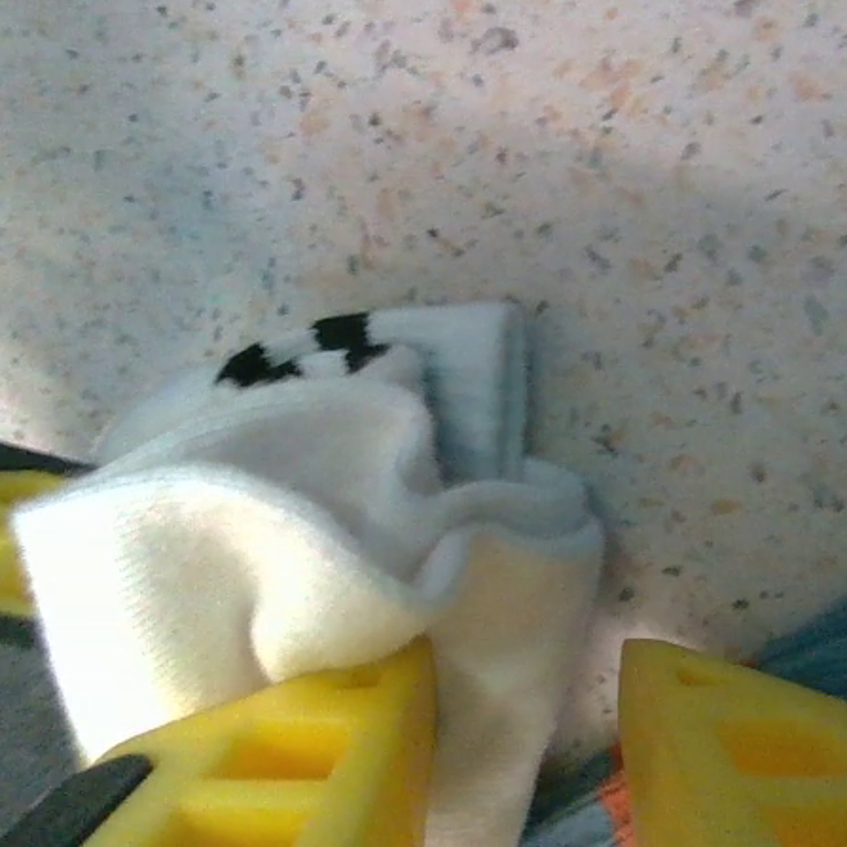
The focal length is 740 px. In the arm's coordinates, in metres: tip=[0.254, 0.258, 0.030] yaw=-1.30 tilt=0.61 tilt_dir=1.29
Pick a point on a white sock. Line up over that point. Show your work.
White sock: pixel (287, 546)
Going straight down, the gripper lands at: (528, 674)
Offset right in the image ≈ -0.012 m
Offset up in the image ≈ 0.024 m
Image right, in the arm's axes = (cos(yaw), sin(yaw)) = (cos(-1.30), sin(-1.30)) = (0.267, -0.964)
Image up, in the arm's axes = (-sin(yaw), cos(yaw)) = (0.964, 0.267)
Move = offset right × image right + offset up × image up = -0.012 × (0.267, -0.964) + 0.024 × (0.964, 0.267) = (0.020, 0.018) m
Goal = tip + move = (0.254, 0.258) + (0.020, 0.018) = (0.274, 0.276) m
Distance to move = √(0.020² + 0.018²) = 0.027 m
Lined up already (within 0.02 m)? 0.027 ≥ 0.02, so no
